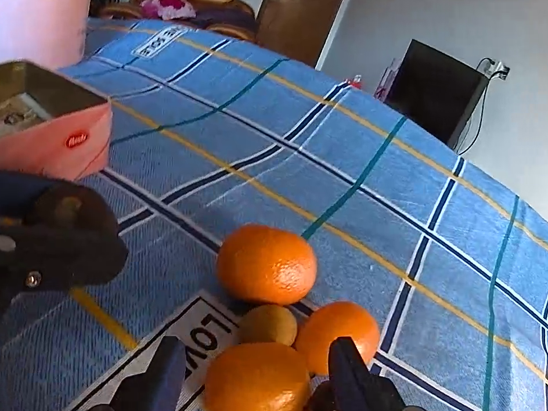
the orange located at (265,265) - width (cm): 4.6
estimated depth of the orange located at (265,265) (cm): 15.6
